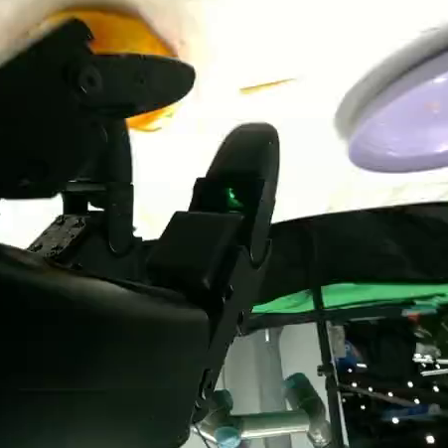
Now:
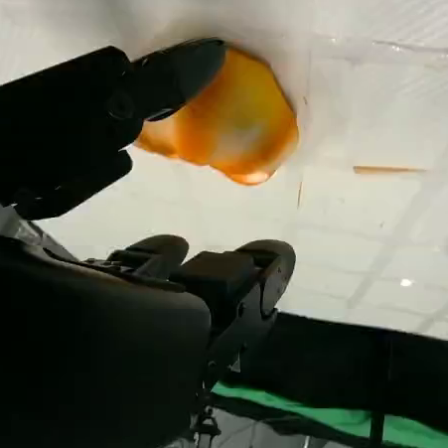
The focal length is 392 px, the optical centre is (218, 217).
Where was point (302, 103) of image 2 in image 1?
[179, 45]
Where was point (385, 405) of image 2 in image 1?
[320, 279]
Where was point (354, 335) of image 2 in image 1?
[280, 231]
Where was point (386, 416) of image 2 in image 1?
[322, 288]
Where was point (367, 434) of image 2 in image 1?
[311, 307]
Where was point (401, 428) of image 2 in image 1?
[336, 292]
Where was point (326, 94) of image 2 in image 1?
[198, 32]
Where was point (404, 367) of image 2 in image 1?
[327, 243]
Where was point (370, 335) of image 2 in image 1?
[293, 227]
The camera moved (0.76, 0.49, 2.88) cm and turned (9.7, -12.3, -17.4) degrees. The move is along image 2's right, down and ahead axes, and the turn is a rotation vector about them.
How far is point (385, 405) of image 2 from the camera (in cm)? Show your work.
Same point in image 1: (320, 279)
Lens distortion: small
Without the rotation = (320, 279) rotated by (-9.7, 12.3, 17.4) degrees = (385, 403)
Shift in y = 403 - 405 = -2 px, too small to triangulate
Depth by eye: about 78.7 cm
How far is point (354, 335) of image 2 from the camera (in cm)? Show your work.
Same point in image 1: (280, 231)
Lens distortion: small
Without the rotation = (280, 231) rotated by (-9.7, 12.3, 17.4) degrees = (354, 334)
Shift in y = 334 - 335 = -1 px, too small to triangulate
Depth by eye: about 86.9 cm
